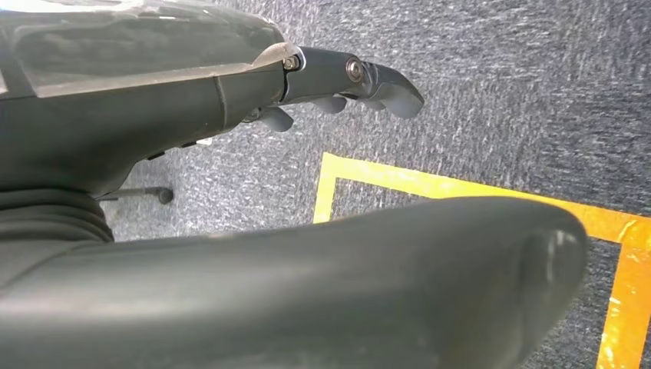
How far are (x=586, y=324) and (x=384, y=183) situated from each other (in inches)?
15.40

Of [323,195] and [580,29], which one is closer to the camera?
[580,29]

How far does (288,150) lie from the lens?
0.81m

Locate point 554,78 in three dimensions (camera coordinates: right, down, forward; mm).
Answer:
(358, -173, 516)

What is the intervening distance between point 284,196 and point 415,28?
0.47 meters

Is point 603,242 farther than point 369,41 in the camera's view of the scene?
No

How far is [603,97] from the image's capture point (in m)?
0.48

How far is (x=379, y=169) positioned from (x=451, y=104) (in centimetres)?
18.2

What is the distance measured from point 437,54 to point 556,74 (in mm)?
197

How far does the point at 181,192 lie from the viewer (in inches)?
40.80

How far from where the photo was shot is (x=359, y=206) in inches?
27.43

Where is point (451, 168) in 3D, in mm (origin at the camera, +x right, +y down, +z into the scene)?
(225, -34, 598)

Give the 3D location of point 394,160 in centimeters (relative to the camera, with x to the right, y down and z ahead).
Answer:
(13.2, -5.4, 65.8)

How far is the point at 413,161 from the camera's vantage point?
0.64 m

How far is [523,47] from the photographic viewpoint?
539mm

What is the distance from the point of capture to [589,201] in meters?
0.49

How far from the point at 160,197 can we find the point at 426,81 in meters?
0.91

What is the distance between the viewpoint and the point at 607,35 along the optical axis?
48.3 centimetres

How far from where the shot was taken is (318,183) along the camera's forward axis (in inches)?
30.00

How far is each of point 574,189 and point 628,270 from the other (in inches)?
5.20
